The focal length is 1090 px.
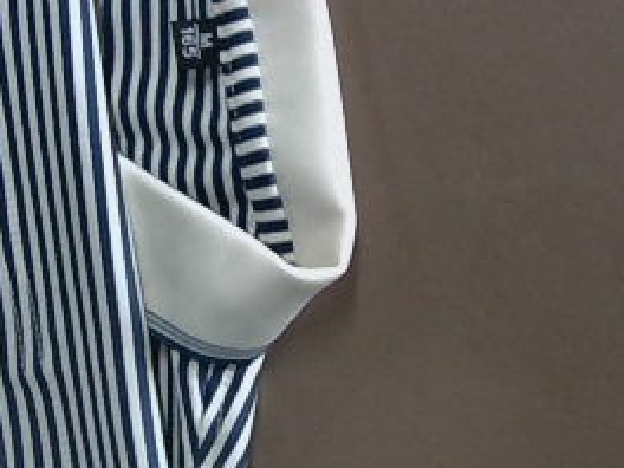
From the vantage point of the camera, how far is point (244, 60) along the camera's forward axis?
0.299 meters

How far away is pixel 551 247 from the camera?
28.4 centimetres

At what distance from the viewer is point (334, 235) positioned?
290 millimetres

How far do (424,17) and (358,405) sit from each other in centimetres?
10.7

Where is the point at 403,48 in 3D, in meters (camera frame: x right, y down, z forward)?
(0.025, -0.050, 0.296)

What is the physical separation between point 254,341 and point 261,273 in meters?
0.022

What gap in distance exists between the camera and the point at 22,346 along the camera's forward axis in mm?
326

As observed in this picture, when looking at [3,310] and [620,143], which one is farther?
[3,310]

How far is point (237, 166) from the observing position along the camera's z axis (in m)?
0.305

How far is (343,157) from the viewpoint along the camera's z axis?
293 mm

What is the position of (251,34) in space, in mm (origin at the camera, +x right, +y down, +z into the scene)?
(-17, -55, 300)

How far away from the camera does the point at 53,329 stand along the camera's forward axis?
322 millimetres

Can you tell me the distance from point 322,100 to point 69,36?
7.6 cm

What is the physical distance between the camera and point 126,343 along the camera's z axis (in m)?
0.307

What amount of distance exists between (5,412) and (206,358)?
0.227ft

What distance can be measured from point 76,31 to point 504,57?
0.392 feet

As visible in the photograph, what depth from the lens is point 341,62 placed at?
302 millimetres

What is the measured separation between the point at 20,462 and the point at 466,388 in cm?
13.6

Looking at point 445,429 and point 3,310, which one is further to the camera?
point 3,310

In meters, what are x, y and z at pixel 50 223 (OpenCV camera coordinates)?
(-0.075, -0.003, 0.316)

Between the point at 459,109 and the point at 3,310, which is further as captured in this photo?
the point at 3,310
